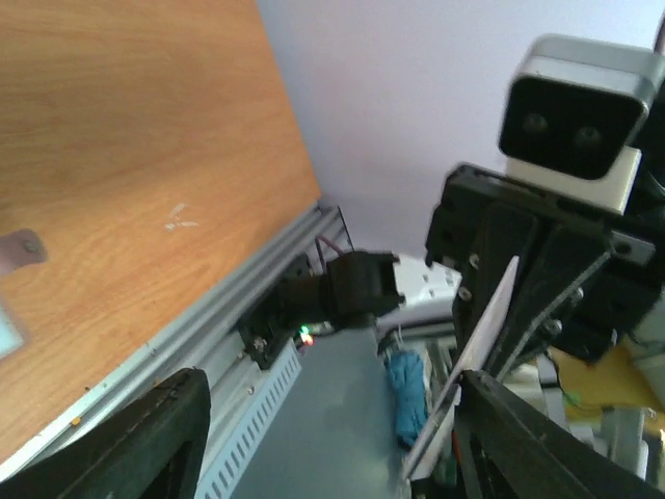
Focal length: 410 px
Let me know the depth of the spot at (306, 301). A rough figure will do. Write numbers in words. forty-eight centimetres
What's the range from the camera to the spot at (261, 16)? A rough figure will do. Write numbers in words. sixty-five centimetres
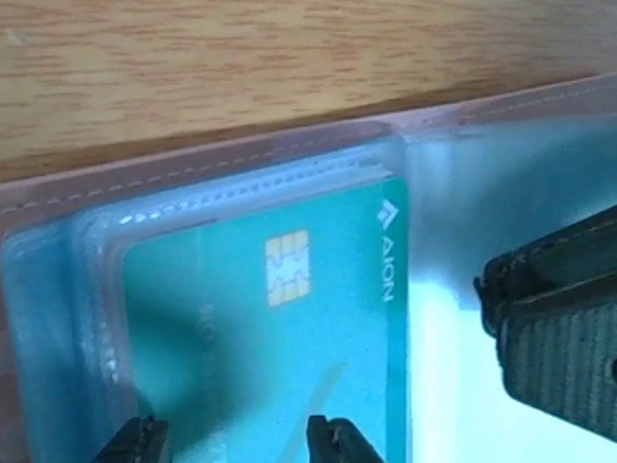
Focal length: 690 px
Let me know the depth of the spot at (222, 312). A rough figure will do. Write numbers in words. ten centimetres
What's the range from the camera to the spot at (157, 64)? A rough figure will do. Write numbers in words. ten centimetres
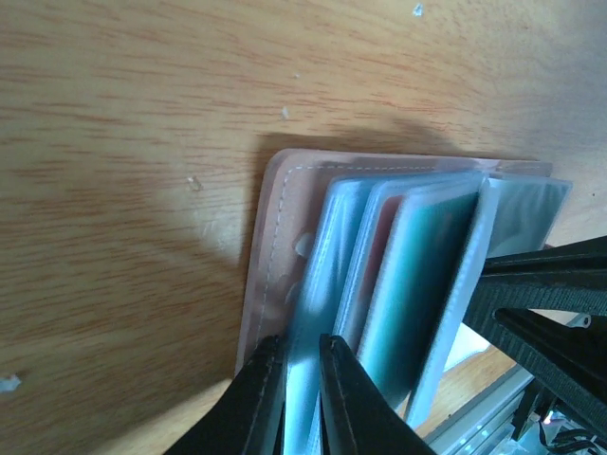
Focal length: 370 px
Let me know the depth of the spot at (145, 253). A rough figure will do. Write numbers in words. seven centimetres
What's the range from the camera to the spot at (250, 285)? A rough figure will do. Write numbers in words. nine centimetres
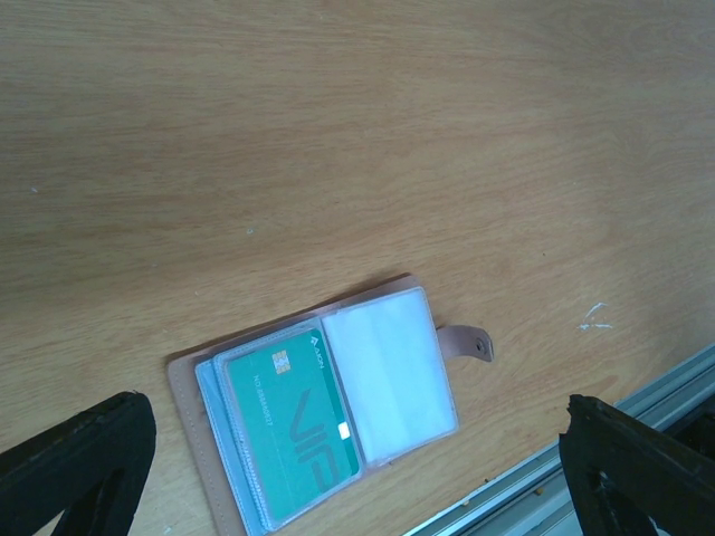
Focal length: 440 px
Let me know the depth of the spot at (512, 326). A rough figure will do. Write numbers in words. thirty-three centimetres
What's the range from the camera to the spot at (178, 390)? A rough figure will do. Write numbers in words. twenty-one centimetres
